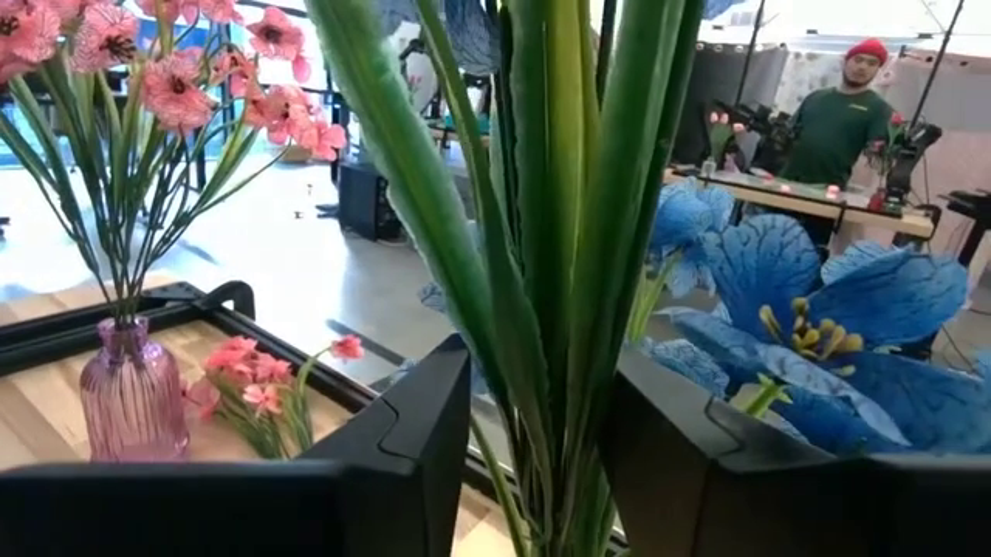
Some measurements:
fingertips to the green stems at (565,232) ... 3 centimeters.
